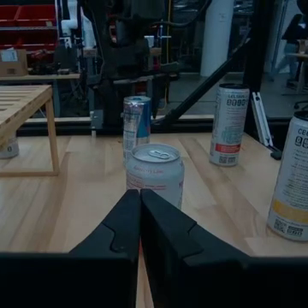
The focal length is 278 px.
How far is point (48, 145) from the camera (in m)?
0.689
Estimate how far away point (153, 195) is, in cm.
9.8
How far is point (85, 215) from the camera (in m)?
0.413
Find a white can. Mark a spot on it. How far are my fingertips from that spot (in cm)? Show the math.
Where the fingertips would meet: pixel (144, 205), depth ≈ 11.0 cm
White can: pixel (155, 174), depth ≈ 28.5 cm
Forward = object depth - fingertip depth = 28.5 - 11.0 = 17.5 cm
Right of the fingertips ≈ 2.8 cm
Down from the fingertips ≈ -0.1 cm
Distance = √(forward² + right² + down²) = √(17.5² + 2.8² + (-0.1)²) = 17.7 cm
